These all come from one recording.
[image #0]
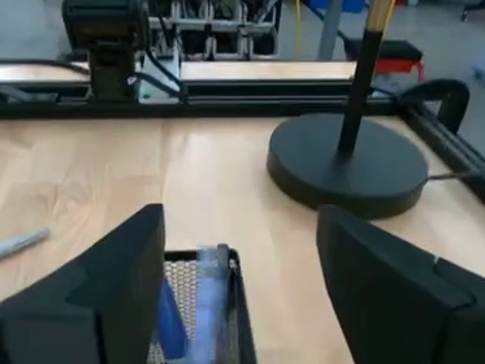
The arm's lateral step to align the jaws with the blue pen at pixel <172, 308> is 0.022 m left.
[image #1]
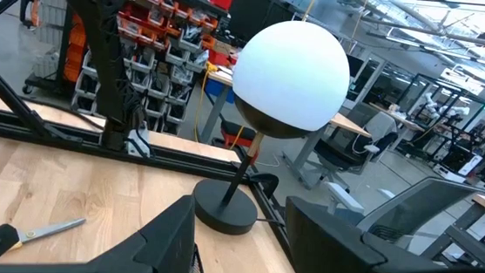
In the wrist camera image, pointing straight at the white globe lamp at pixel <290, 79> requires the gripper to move up.
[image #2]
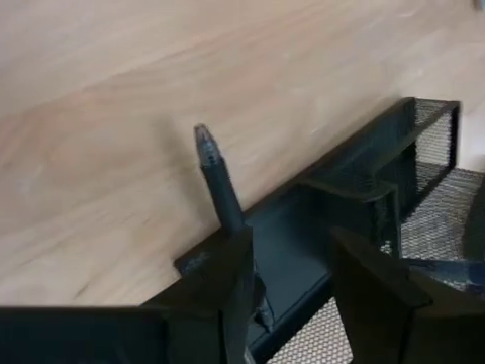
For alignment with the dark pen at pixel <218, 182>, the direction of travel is left.
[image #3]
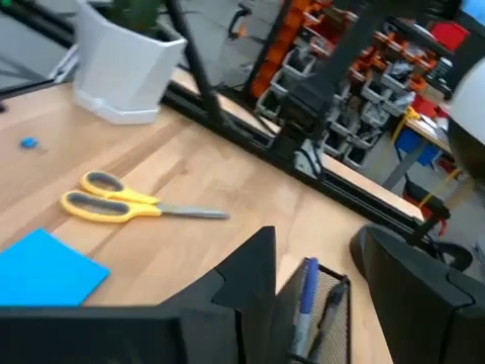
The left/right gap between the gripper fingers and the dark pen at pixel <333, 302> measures 0.031 m right.
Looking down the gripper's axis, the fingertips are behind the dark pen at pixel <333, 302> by 0.141 m.
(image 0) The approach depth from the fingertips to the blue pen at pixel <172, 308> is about 0.054 m.
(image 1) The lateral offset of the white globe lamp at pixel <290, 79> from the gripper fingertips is 0.111 m right.
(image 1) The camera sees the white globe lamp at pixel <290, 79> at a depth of 0.431 m.
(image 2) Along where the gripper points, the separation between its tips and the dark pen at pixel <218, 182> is 0.034 m.
